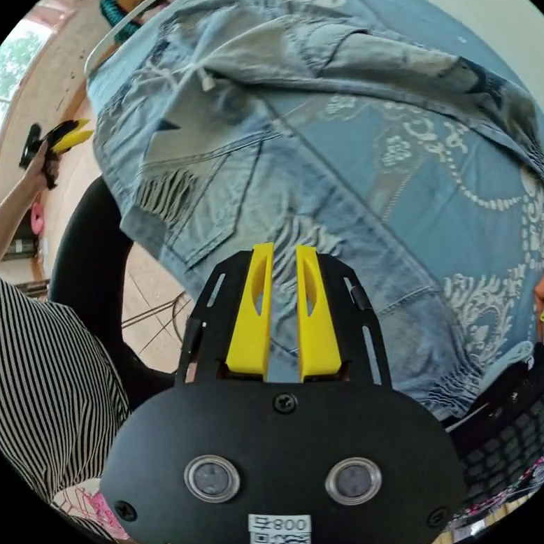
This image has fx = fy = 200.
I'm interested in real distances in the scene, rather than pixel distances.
The direct distance between the spot at pixel x=214, y=257 and the spot at pixel x=185, y=151 works out to 0.158 m.
The distance of the spot at pixel x=160, y=318 from the spot at pixel x=240, y=324 is about 1.017 m.
As for the spot at pixel x=138, y=269 and the spot at pixel x=123, y=250, the farther away is the spot at pixel x=138, y=269.
Seen from the camera, the spot at pixel x=185, y=151 lies at a depth of 0.231 m.
The distance from the camera to the spot at pixel x=214, y=257 is 0.241 m.
